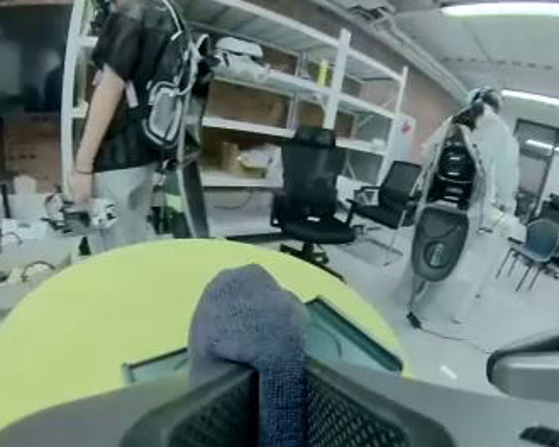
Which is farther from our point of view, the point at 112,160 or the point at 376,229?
the point at 376,229

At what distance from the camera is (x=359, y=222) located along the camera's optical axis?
11.149ft

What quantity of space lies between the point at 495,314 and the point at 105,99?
3049 millimetres

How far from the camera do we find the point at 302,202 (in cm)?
204.5

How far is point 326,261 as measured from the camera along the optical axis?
2.264 m

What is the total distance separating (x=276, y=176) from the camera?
2.211 metres

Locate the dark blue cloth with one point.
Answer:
[258, 347]

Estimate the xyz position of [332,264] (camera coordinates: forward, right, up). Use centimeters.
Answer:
(232.2, 49.3, -38.3)

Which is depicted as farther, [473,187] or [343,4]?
[343,4]

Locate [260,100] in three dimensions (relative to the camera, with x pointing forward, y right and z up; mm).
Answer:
(2576, -205, 1302)

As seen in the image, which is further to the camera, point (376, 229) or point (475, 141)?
point (376, 229)

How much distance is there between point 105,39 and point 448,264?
1928 mm

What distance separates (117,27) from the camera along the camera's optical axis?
603 millimetres

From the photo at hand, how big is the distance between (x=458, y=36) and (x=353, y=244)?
11.749 feet

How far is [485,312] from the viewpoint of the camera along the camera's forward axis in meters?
1.892

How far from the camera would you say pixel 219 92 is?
2.323 m

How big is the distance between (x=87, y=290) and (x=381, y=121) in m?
3.445

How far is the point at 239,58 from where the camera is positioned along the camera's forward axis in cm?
166.7
